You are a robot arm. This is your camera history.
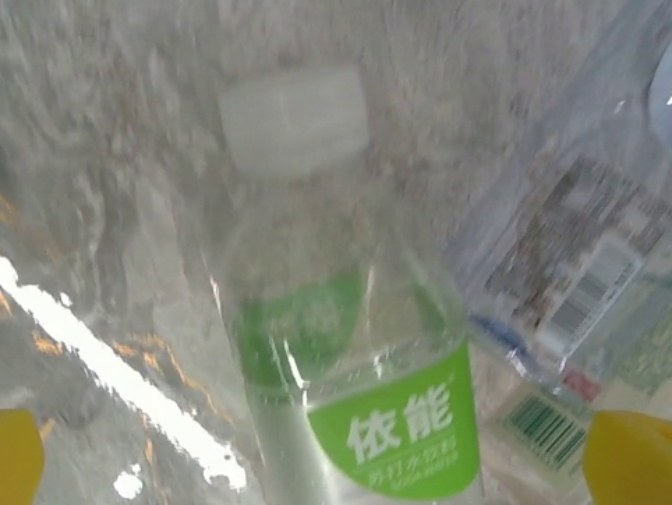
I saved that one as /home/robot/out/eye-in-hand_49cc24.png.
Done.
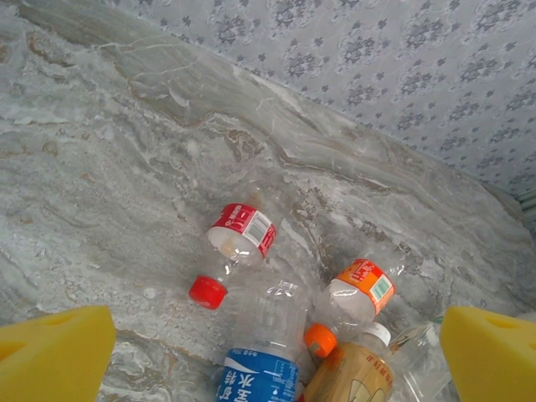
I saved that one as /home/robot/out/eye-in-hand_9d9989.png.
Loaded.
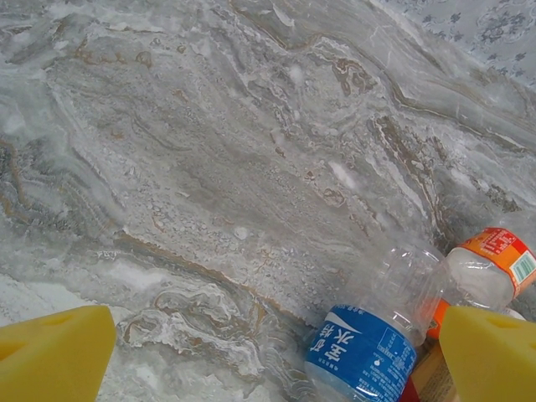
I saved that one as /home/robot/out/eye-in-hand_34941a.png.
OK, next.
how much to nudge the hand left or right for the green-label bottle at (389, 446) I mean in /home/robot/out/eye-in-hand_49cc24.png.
right by 18 millimeters
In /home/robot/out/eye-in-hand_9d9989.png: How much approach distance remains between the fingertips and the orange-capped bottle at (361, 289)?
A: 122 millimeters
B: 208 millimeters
B
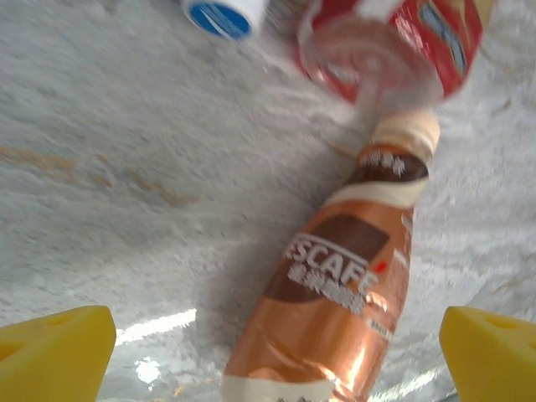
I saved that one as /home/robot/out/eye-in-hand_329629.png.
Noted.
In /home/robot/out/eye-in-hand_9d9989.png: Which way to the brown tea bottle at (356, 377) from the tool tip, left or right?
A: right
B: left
A
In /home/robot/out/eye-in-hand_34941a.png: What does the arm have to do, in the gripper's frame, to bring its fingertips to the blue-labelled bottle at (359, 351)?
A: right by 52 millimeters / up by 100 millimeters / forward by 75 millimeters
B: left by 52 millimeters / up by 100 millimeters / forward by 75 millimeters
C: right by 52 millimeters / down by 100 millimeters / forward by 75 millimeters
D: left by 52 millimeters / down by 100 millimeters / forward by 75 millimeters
C
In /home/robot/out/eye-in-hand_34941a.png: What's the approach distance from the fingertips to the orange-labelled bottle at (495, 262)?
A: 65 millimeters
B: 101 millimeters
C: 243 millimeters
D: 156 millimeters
D
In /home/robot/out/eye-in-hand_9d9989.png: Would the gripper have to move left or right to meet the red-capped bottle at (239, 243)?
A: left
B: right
A
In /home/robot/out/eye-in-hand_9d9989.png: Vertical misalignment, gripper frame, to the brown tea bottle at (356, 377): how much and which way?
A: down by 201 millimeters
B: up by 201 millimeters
A
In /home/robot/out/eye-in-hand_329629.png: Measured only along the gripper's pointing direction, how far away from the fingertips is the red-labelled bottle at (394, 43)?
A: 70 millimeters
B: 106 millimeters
A
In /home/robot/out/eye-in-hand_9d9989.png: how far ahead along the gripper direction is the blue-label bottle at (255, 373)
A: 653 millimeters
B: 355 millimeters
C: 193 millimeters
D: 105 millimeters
D
